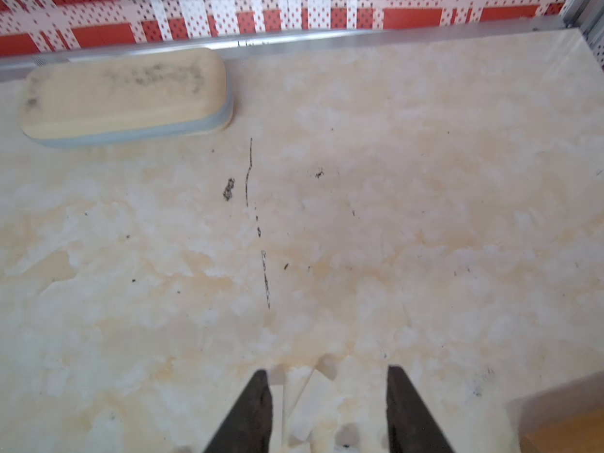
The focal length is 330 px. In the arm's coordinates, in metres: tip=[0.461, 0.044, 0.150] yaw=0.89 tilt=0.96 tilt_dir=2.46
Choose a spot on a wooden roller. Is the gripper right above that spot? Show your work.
Wooden roller: pixel (598, 446)
Going straight down, the gripper lands at: (329, 393)
Gap right in the image ≈ 0.150 m
Gap up in the image ≈ -0.023 m
Image right, in the arm's axes = (cos(yaw), sin(yaw)) = (cos(0.89), sin(0.89)) = (0.629, 0.777)
Image up, in the arm's axes = (-sin(yaw), cos(yaw)) = (-0.777, 0.629)
Move = gap right × image right + gap up × image up = 0.150 × (0.629, 0.777) + (-0.023) × (-0.777, 0.629) = (0.112, 0.102) m
Goal = tip + move = (0.461, 0.044) + (0.112, 0.102) = (0.573, 0.146) m
Length of the move = √(0.112² + 0.102²) = 0.151 m
Lined up (within 0.02 m)? 0.151 ≥ 0.02, so no
